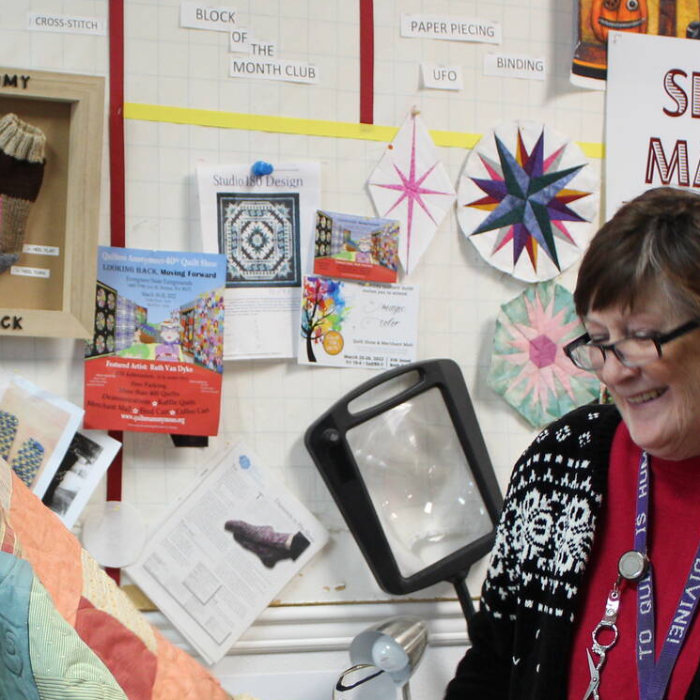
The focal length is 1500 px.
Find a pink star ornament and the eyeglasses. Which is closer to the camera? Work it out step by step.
Pink star ornament: at (412, 189), depth ≈ 179.3 cm
Eyeglasses: at (623, 349), depth ≈ 121.2 cm
Depths: 121.2 < 179.3
Answer: eyeglasses
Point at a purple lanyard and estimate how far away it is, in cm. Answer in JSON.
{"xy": [692, 581], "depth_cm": 116.1}
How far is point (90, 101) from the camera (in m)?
1.65
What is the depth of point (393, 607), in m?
1.83
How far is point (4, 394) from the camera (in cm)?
167.0
